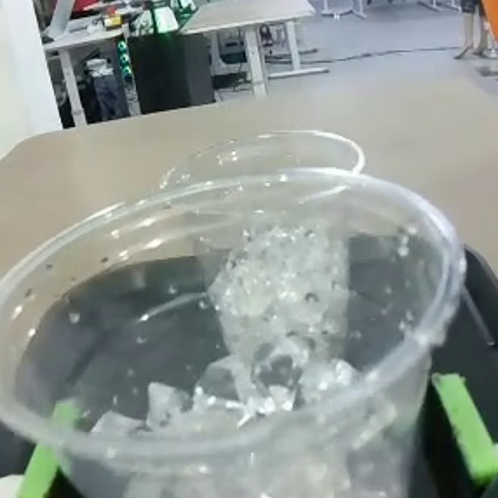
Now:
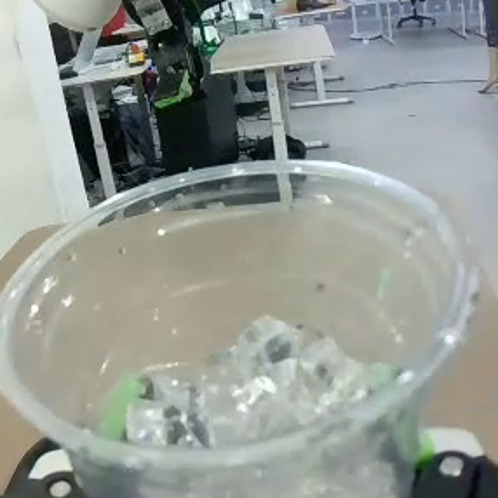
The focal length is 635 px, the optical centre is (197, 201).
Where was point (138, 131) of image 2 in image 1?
[114, 102]
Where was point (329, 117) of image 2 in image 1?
[306, 85]
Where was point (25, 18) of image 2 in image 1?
out of view
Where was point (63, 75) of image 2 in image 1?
[38, 43]
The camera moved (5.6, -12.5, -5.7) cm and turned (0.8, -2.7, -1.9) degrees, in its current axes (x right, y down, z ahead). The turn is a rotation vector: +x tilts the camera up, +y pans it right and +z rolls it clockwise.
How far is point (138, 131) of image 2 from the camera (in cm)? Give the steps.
Match in image 1: (114, 102)
Lens distortion: small
Corrected for the turn = (114, 102) rotated by (-0.8, 2.7, 1.9) degrees = (148, 109)
Parallax in y = 109 − 131 = -22 px
Pixels from centre = 109 − 201 = -92 px
Depth = (focal length × move down − pixels from centre × move ahead) ÷ parallax = (635 × (-12.5) − (-92) × (-5.7)) ÷ (-22) = (-7937.5 − 524.4) ÷ (-22) = -8461.9 ÷ (-22) = 384.6 cm
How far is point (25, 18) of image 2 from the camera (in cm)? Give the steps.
Match in image 1: out of view, so can't triangulate
Estimated depth ≈ 175.9 cm
